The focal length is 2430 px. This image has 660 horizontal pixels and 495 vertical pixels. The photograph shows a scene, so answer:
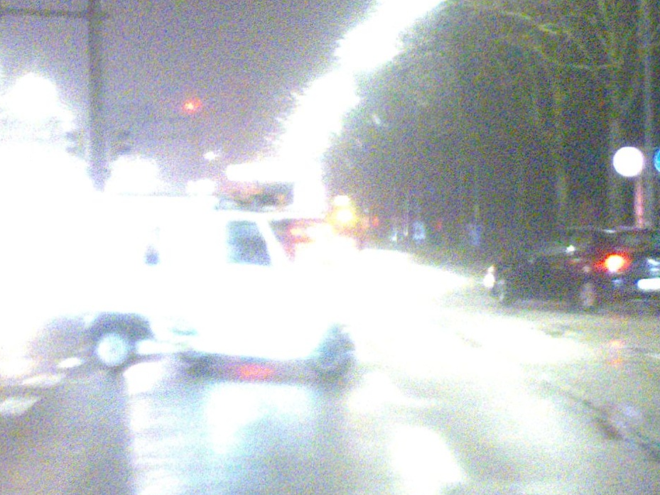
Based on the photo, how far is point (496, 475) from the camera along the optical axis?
48.8ft

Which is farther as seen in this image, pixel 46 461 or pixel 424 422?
pixel 424 422

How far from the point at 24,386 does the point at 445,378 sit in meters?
3.96

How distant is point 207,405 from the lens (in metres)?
23.4

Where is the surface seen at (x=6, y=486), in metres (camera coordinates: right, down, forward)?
(-1.87, 1.37, 14.05)

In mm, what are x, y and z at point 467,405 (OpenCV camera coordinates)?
(1100, 1262, 19532)

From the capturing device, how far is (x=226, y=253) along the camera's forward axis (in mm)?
23462

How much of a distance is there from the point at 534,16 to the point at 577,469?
42600 millimetres

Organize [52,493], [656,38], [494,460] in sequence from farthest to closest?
[656,38]
[494,460]
[52,493]

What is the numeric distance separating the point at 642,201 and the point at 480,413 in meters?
34.4

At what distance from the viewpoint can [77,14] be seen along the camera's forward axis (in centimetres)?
4533

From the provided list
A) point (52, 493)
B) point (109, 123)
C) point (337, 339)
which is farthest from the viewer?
point (109, 123)

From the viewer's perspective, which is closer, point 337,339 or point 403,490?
point 403,490

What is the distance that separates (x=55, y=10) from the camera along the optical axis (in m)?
45.5

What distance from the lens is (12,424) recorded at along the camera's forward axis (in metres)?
18.1

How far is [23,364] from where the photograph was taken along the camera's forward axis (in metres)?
24.7

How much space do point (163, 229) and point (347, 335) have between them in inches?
80.8

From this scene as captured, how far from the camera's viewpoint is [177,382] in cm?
2364

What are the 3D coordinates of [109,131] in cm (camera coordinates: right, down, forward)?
(-411, -216, 4538)

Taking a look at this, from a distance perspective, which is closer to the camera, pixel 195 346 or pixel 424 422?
pixel 424 422

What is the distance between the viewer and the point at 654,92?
52.9m

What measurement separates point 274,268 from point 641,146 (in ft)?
102

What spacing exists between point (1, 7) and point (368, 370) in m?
23.6
